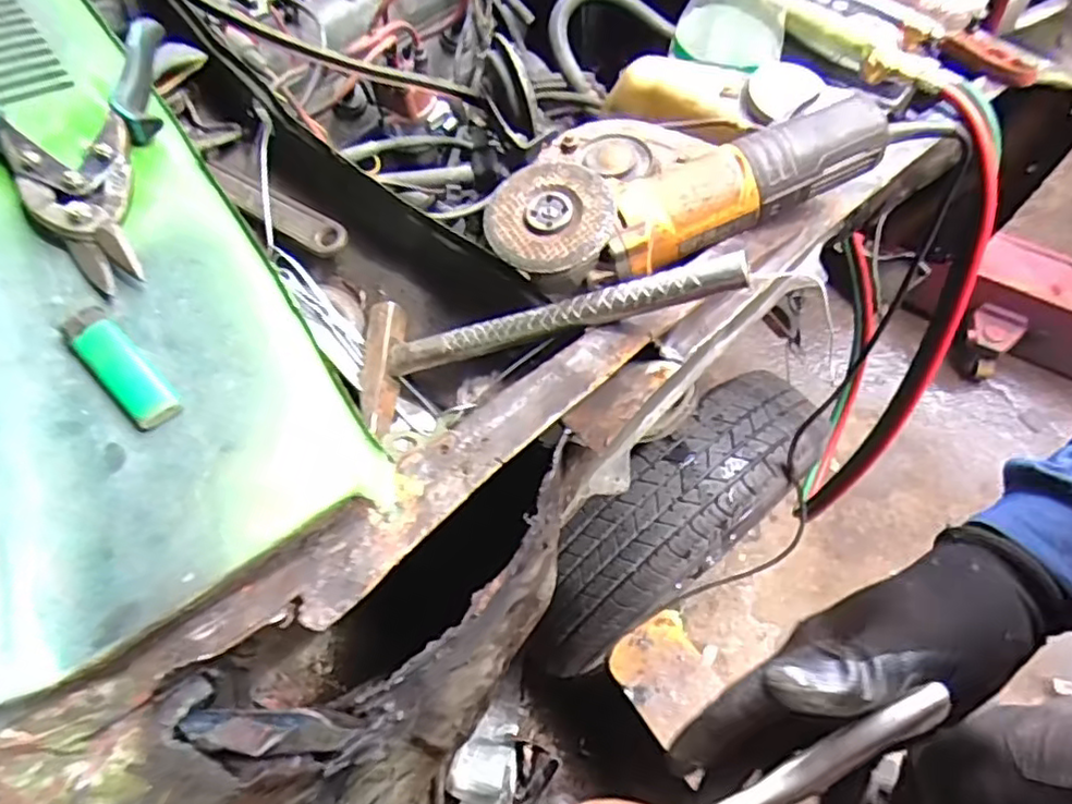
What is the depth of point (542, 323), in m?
0.448
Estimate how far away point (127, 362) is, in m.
0.354
